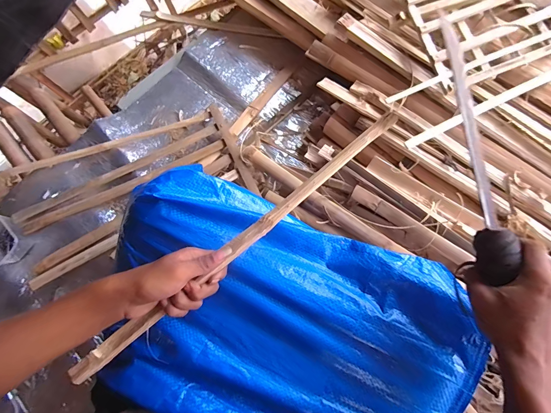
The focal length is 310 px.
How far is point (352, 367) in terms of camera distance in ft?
1.275

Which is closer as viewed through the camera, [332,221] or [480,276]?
[480,276]

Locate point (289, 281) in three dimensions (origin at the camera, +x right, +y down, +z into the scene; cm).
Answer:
(1.8, 9.9, 40.1)

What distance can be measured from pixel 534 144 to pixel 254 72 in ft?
2.016

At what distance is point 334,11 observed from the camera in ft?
2.285

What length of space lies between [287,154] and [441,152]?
32.0 centimetres

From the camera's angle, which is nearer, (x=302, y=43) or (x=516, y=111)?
(x=516, y=111)

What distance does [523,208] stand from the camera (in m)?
0.532

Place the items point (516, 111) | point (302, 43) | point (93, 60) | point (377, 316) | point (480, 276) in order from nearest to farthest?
point (480, 276) < point (377, 316) < point (516, 111) < point (302, 43) < point (93, 60)

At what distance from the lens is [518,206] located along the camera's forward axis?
535 mm

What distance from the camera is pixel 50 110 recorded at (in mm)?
723

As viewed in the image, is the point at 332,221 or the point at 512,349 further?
the point at 332,221

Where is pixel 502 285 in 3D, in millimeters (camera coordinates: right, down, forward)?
(238, 83, 322)

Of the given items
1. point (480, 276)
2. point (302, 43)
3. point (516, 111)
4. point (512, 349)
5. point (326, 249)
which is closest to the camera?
point (512, 349)

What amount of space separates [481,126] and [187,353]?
61.9 cm

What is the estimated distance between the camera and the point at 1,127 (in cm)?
78.1

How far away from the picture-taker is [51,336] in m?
0.329

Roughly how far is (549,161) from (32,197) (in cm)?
103.6

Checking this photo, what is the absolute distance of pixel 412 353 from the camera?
385 millimetres

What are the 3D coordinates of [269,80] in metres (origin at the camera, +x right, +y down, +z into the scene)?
(-0.016, -0.323, 0.784)

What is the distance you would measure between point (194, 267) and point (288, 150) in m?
0.448

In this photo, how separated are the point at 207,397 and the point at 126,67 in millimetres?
1410

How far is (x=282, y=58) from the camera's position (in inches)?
31.29
